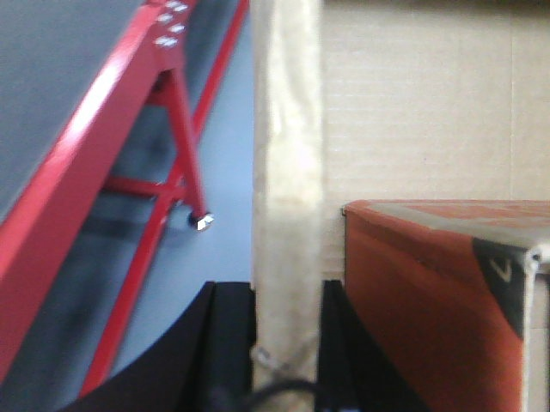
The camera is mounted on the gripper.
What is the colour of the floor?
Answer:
Blue-grey.
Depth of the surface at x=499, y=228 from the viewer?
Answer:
That's 102 mm.
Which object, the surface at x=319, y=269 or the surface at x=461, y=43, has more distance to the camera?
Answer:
The surface at x=461, y=43 is the more distant one.
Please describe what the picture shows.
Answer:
A blurred, pale vertical bar stands in the foreground between dark gripper fingers, with a painted metal frame above a floor on the left and a beige surface with a reddish-orange object on the right.
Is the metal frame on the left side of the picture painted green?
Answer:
No, it is red.
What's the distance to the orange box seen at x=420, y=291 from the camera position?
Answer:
Roughly 108 mm.
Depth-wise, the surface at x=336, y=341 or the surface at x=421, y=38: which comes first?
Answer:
The surface at x=336, y=341 is closer.
